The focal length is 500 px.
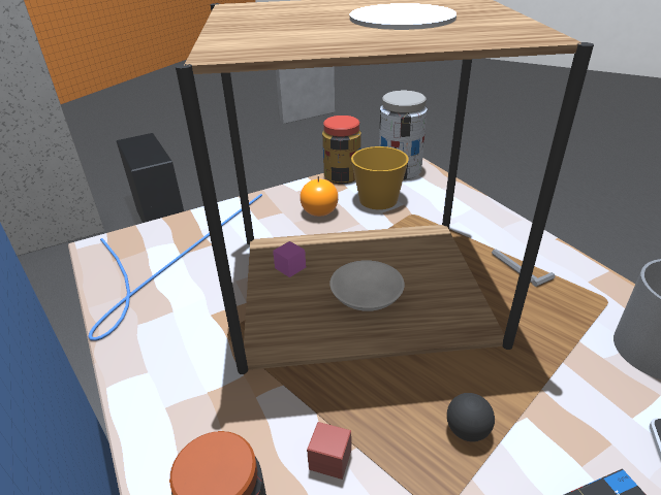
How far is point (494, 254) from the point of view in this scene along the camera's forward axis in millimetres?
687

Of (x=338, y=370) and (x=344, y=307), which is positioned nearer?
(x=338, y=370)

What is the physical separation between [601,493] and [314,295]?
1.173 feet

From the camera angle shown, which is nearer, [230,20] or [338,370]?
[230,20]

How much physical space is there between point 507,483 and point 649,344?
0.701 ft

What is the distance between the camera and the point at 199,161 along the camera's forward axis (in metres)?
0.39

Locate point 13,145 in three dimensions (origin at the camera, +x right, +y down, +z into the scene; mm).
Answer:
(-1089, -350, 1704)

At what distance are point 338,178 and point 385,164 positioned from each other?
89 mm

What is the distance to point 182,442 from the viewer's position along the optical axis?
1.537 ft

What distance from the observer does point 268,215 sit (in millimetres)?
798

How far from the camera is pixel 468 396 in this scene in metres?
0.45

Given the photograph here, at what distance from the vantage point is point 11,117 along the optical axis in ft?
5.44

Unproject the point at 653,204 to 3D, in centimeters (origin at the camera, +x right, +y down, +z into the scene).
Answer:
(135.2, -18.0, 207.6)

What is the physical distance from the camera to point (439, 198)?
825 millimetres

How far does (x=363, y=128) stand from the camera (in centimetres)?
283.1

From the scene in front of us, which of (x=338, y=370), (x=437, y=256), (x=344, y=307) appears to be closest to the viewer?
(x=338, y=370)

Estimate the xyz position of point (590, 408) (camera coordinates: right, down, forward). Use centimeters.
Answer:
(25.5, 15.9, 48.6)

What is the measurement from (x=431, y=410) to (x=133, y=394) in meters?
0.30

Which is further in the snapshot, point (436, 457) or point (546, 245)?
point (546, 245)

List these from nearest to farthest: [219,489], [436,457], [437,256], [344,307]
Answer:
[219,489] < [436,457] < [344,307] < [437,256]

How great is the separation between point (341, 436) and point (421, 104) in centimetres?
56.7

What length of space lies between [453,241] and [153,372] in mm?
432

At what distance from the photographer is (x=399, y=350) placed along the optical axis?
1.791 ft
